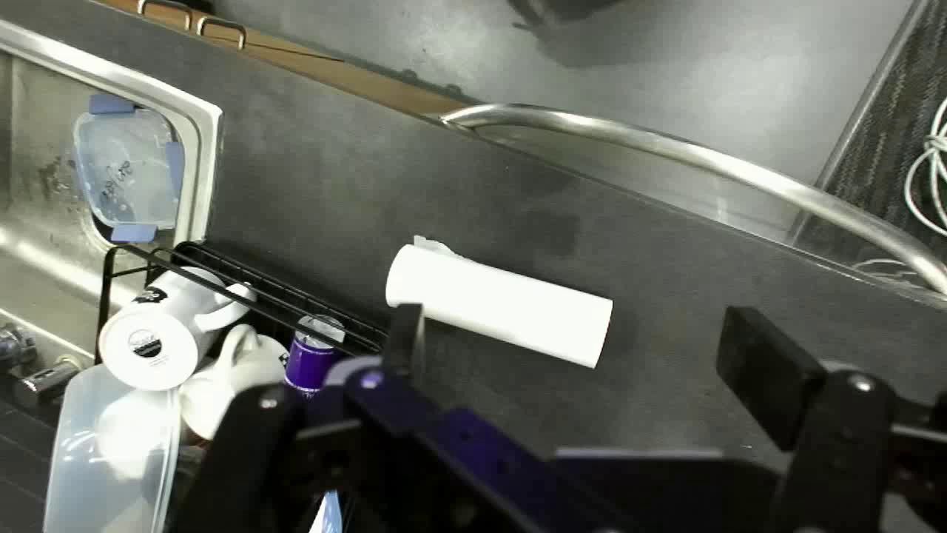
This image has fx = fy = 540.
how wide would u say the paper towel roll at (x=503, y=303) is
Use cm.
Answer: 6.3 cm or so.
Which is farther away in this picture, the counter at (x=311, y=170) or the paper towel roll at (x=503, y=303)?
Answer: My answer is the counter.
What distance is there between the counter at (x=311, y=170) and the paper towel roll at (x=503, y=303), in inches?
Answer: The distance is about 10.2 in.
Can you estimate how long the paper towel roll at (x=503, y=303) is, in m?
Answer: Approximately 0.207 m.
